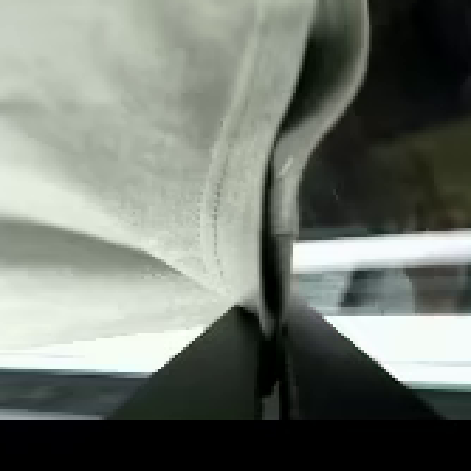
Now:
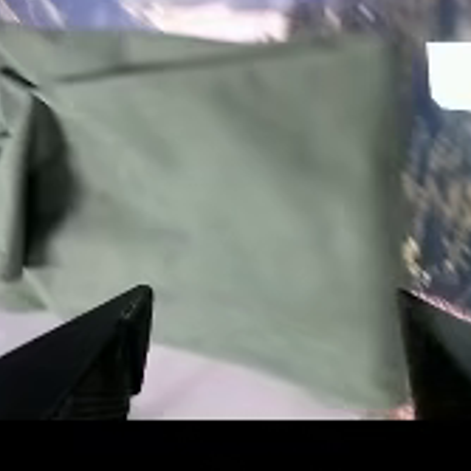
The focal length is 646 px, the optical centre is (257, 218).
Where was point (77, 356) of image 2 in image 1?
on the gripper
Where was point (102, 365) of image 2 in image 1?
on the gripper
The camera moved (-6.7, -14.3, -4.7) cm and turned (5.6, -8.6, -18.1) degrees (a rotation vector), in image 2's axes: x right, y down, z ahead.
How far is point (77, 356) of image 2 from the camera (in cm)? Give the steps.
Match in image 1: it moves with the camera, so can't triangulate
Depth by eye ≈ 12.2 cm
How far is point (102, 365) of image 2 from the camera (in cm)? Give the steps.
Match in image 1: it moves with the camera, so can't triangulate
Depth by eye ≈ 13.3 cm
